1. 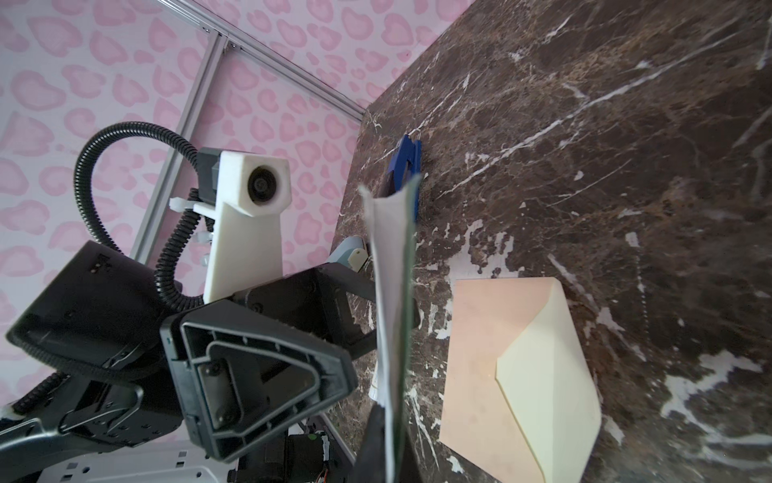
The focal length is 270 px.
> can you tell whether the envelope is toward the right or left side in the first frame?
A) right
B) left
A
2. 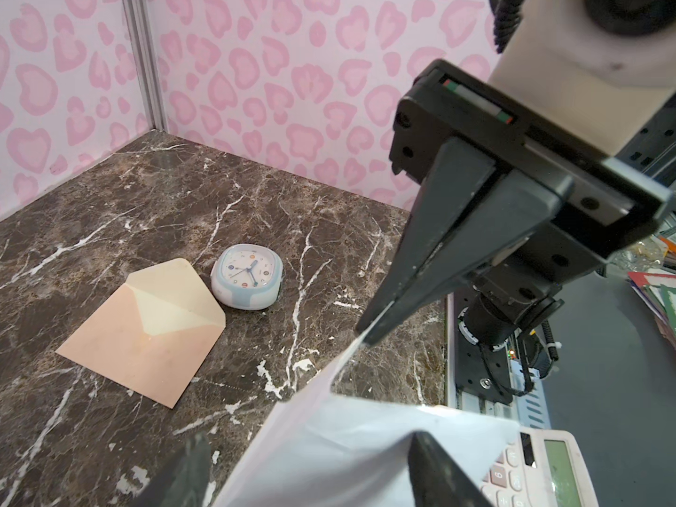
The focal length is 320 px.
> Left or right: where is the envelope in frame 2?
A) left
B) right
A
